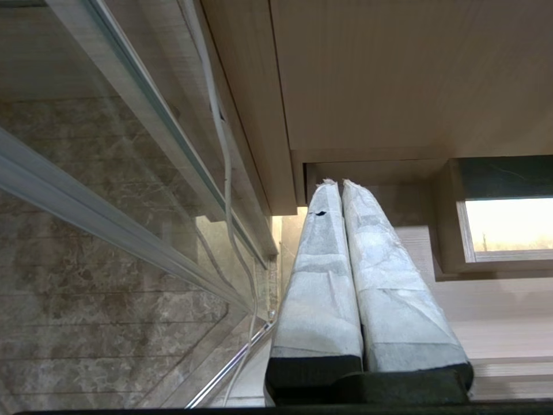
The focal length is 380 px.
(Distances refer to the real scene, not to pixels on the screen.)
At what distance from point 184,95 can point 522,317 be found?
698 millimetres

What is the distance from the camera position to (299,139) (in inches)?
21.34

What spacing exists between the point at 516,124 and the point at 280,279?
64.7 cm

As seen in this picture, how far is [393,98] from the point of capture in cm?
44.7

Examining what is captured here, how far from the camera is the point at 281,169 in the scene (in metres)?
0.634

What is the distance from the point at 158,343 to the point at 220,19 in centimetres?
79.3

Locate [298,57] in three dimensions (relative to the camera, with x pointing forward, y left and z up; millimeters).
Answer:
(385, -21, 153)

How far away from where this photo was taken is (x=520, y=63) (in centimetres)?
38.3

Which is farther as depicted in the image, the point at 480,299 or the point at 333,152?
the point at 480,299

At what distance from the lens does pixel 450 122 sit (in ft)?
1.621

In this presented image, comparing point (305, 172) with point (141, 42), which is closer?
point (141, 42)

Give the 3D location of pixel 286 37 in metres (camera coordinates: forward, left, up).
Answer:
(0.360, -0.009, 0.162)

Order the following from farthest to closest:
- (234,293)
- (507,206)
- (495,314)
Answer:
(507,206) → (495,314) → (234,293)

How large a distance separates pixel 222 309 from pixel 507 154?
2.340 feet

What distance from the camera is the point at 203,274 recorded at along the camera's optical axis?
1.338 ft

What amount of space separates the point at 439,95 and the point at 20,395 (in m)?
1.082

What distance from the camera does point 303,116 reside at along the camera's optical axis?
0.485m

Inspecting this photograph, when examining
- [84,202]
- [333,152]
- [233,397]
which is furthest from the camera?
[233,397]

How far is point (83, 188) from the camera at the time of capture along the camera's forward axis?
20.2 centimetres

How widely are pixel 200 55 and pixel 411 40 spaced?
203 millimetres

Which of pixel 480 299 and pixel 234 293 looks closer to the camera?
pixel 234 293

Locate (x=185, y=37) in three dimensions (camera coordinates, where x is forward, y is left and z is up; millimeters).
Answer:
(297, 71, 131)

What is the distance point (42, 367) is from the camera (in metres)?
0.921
